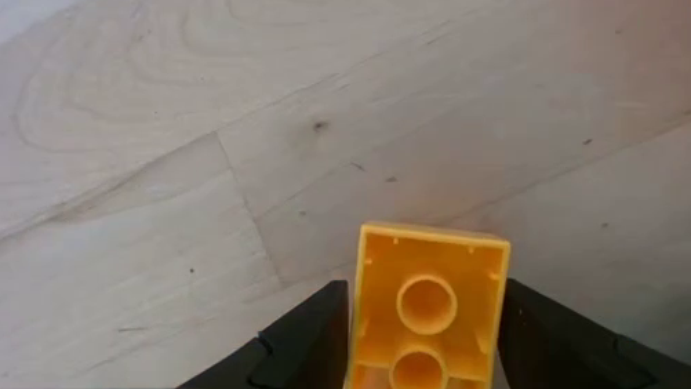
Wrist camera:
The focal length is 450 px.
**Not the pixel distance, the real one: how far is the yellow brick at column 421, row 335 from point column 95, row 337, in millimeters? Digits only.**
94

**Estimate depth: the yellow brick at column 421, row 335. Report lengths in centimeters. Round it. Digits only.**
9

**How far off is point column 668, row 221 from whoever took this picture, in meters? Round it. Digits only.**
0.10

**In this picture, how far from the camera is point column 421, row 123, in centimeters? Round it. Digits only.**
11

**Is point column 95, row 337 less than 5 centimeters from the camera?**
No

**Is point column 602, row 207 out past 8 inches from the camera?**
No

